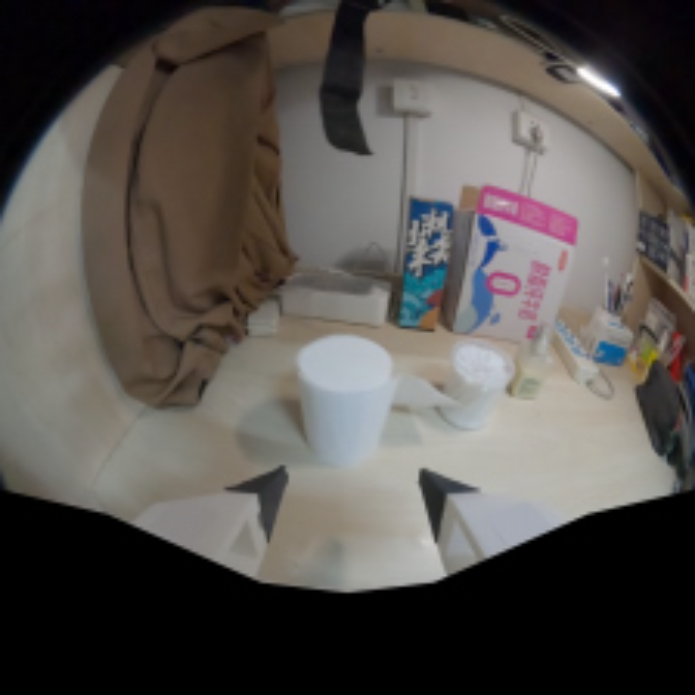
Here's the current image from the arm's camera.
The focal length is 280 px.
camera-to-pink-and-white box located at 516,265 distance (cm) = 38.5
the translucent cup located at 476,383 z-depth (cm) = 26.1
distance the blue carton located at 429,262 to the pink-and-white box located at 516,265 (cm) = 16.0
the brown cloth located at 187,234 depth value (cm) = 25.0
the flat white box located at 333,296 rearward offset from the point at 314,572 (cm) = 31.4
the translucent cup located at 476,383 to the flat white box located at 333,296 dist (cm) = 29.8
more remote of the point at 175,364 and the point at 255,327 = point at 255,327
